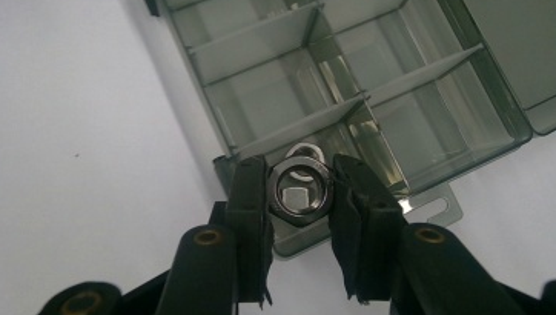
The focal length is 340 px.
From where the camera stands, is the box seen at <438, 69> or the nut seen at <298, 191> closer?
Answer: The nut is closer to the camera.
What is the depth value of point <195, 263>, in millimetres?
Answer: Roughly 61 mm.
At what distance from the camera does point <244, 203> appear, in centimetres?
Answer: 7.5 cm, roughly.
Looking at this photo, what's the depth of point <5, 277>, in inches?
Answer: About 6.4 in.
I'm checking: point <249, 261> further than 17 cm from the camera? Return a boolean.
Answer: False
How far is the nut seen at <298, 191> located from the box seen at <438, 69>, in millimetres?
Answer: Best guess: 123 mm.
